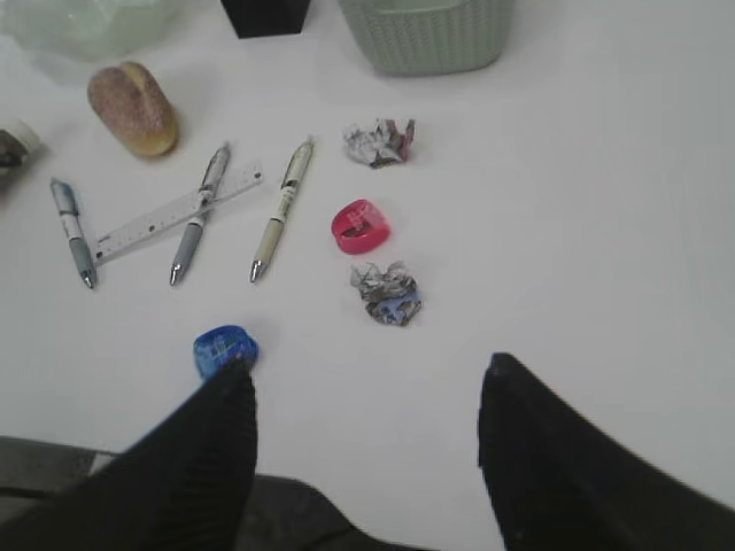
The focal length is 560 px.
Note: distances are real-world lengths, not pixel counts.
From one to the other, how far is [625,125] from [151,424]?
1.328 feet

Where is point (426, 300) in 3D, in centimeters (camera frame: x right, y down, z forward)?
(3.9, 3.2, 38.7)

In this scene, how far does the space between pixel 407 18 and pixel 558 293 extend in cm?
24.5

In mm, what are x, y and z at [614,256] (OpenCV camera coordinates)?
(162, 2, 375)

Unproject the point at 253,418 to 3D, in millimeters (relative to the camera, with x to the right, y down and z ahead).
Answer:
(-24, 34, 116)

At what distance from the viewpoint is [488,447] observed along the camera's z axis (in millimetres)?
112

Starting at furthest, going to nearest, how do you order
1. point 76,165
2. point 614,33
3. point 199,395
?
point 76,165, point 614,33, point 199,395

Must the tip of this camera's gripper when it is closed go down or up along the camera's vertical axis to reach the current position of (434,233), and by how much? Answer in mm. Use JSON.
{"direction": "up", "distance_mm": 40}

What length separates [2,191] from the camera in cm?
54.5

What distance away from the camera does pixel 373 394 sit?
35.9 cm

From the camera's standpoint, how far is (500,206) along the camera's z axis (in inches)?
16.37

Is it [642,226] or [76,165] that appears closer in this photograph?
[642,226]

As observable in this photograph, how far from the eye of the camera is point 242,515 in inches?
4.27

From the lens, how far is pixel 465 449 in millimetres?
330

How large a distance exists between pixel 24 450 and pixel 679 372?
0.43 m

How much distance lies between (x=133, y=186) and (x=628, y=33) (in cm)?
45.3

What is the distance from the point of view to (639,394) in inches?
12.86

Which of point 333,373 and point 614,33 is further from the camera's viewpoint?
point 614,33

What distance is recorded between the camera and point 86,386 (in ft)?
1.34

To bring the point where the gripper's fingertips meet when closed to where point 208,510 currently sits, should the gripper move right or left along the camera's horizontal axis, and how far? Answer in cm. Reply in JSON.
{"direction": "left", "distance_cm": 2.4}

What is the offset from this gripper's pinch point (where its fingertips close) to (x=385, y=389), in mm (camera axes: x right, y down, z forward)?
(11, 61, 238)

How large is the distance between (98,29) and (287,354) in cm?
44.7

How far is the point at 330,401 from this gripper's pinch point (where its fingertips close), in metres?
0.25

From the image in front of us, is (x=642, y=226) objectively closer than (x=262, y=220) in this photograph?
Yes

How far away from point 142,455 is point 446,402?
28.5cm

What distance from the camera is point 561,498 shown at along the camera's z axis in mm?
78

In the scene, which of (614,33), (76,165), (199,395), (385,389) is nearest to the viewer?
(199,395)
